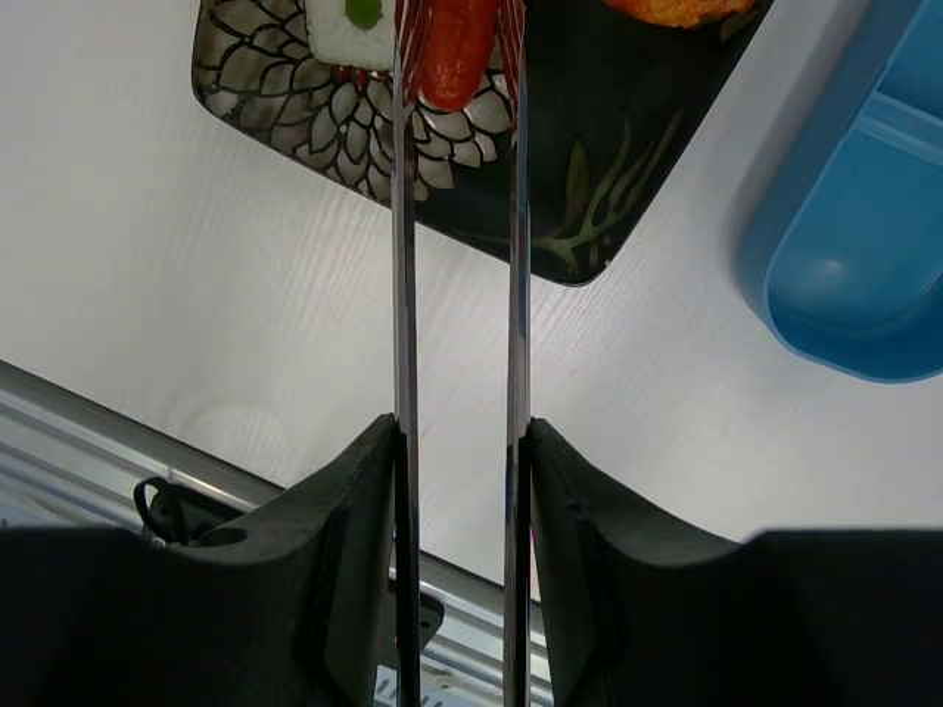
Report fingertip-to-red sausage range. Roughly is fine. Measured from the fingertips, the red sausage is 15 cm away.
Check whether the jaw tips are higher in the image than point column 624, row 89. No.
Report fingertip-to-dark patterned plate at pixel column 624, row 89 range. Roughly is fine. Measured from the fingertips, the dark patterned plate is 17 cm away.
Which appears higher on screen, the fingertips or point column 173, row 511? The fingertips are higher in the image.
